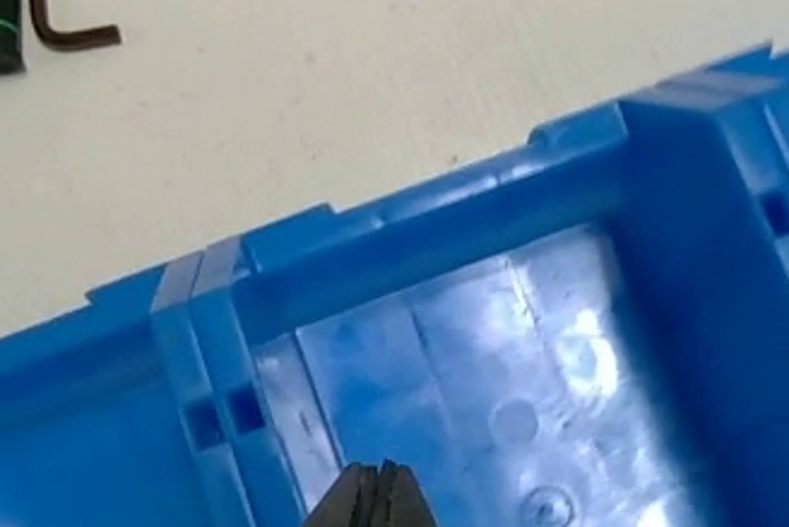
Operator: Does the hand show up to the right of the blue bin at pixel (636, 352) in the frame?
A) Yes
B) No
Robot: B
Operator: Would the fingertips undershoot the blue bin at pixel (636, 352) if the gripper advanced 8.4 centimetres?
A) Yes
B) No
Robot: A
